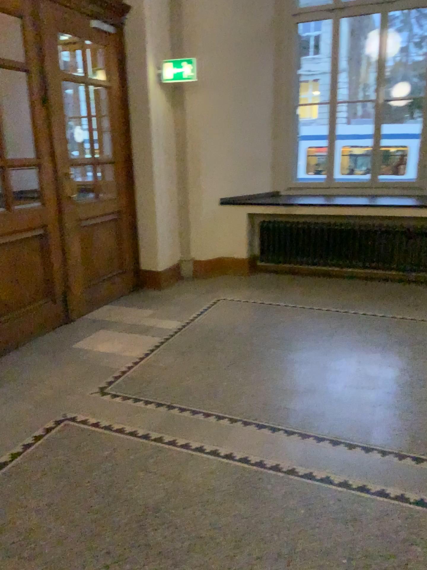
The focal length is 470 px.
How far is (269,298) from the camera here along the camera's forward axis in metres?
4.77

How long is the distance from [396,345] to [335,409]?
1.16 meters

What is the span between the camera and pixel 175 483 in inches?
85.3

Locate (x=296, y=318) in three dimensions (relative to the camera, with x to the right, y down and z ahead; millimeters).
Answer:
(749, 356, 4230)

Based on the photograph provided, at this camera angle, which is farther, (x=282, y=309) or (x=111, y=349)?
(x=282, y=309)

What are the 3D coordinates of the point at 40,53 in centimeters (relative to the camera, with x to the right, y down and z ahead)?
(-135, -176, 368)

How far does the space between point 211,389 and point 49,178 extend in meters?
2.24

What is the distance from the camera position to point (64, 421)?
105 inches

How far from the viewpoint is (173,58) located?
195 inches

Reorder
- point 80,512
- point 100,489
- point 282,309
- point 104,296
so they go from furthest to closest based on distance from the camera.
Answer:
point 104,296 > point 282,309 > point 100,489 > point 80,512

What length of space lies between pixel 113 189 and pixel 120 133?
0.57 metres

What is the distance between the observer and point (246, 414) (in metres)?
2.72

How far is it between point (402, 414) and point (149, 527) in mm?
1577

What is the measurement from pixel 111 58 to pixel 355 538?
14.5 ft

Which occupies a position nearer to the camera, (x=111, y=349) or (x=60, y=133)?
(x=111, y=349)

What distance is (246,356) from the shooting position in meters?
3.48

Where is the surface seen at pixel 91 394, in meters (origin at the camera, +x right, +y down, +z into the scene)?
(-0.77, 0.73, 2.97)

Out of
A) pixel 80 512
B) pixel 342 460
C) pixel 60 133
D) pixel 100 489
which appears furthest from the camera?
pixel 60 133

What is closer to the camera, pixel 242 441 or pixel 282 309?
pixel 242 441

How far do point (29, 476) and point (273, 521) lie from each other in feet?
3.79

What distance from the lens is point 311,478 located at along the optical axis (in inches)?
85.6

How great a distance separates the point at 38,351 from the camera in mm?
3615

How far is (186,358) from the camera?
3471 mm
